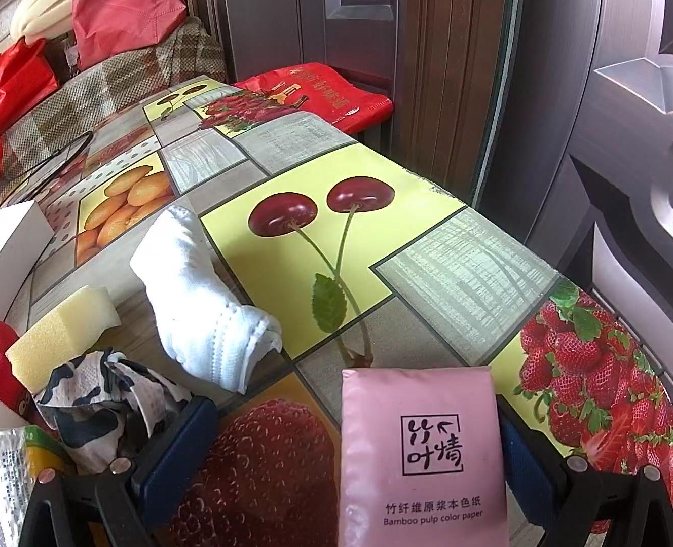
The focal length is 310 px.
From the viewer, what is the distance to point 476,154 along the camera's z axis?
277 millimetres

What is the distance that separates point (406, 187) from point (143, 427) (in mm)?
176

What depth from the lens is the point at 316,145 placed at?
223 millimetres

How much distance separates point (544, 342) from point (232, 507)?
135 mm

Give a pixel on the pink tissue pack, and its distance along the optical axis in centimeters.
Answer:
[422, 477], 6.5 centimeters

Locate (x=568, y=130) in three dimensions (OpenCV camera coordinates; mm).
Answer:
(266, -178, 263)

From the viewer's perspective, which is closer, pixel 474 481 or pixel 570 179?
pixel 474 481

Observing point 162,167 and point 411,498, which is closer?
point 411,498

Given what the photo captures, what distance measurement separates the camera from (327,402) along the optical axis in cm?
10.3

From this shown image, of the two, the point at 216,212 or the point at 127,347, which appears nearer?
the point at 127,347

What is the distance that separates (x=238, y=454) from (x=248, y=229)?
0.115 metres

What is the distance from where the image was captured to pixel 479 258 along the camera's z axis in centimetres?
13.9

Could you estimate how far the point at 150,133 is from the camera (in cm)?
30.1

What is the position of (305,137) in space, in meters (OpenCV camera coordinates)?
(-0.025, -0.109, 0.232)

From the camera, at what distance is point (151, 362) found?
115mm

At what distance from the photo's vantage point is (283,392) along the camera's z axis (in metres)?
0.106

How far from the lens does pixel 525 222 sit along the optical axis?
0.374m

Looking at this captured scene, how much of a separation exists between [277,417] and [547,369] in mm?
106

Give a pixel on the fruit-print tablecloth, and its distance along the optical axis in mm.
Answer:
[458,274], 134 mm
